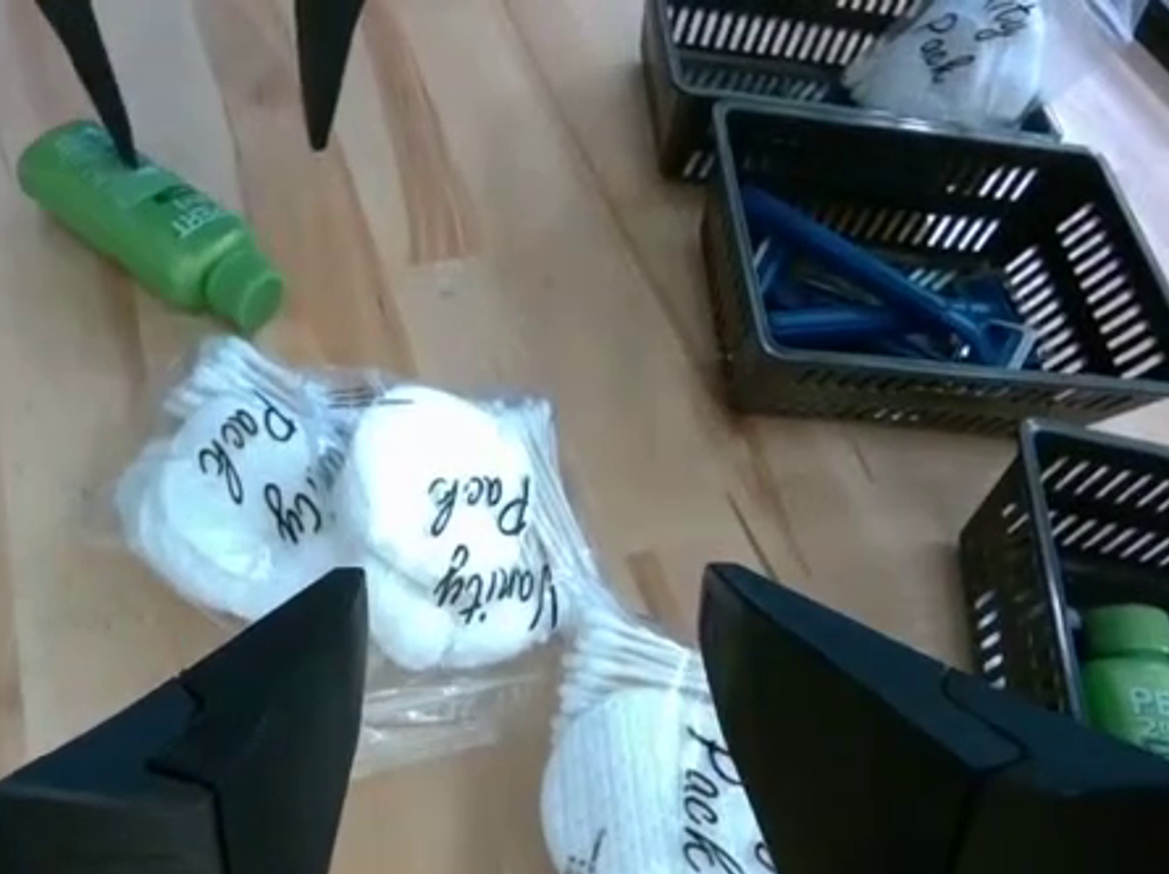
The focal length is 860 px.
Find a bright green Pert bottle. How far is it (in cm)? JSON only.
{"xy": [1149, 699], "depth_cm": 24.0}
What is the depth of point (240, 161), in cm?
32.8
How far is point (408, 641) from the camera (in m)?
0.21
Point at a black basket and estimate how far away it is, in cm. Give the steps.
Pixel: (968, 206)
Opposite edges: (947, 430), (975, 137)
Apparent size = √((975 − 947)² + (430 − 137)²) = 294 px
True size ≈ 11.1 cm
Depth = focal length × true size / apparent size = 860 × 11.1 / 294 = 32.5 cm
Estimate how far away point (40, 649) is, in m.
0.23
